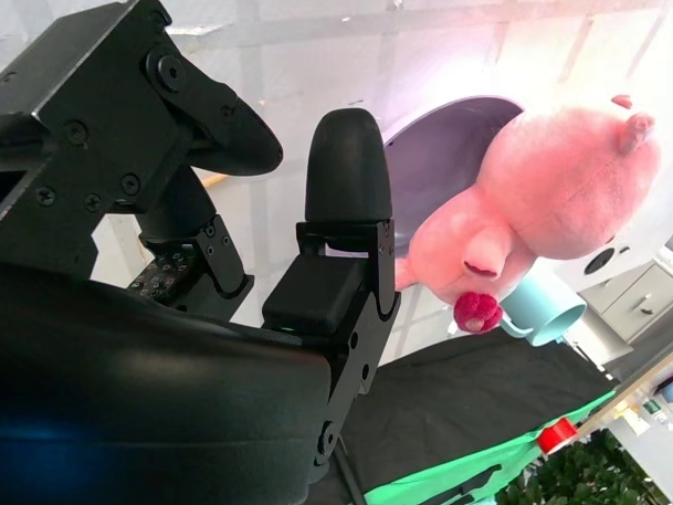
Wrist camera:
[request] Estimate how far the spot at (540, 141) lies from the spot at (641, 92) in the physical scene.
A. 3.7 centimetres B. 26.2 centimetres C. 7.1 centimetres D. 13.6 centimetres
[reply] B. 26.2 centimetres
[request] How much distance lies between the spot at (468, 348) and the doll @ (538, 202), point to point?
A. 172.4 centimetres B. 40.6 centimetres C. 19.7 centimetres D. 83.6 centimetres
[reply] D. 83.6 centimetres
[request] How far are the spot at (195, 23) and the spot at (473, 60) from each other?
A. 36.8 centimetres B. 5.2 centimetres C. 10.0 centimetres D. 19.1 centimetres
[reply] D. 19.1 centimetres
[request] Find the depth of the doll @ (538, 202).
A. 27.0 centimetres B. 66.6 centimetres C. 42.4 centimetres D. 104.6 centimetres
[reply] A. 27.0 centimetres
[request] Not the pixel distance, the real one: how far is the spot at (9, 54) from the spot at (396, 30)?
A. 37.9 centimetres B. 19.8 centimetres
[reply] B. 19.8 centimetres
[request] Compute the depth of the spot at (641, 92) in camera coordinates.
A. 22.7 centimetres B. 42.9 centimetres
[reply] B. 42.9 centimetres
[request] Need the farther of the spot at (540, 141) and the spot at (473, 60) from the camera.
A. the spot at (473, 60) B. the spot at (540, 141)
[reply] A. the spot at (473, 60)
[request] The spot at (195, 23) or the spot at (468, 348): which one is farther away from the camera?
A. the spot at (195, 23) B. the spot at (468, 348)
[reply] B. the spot at (468, 348)
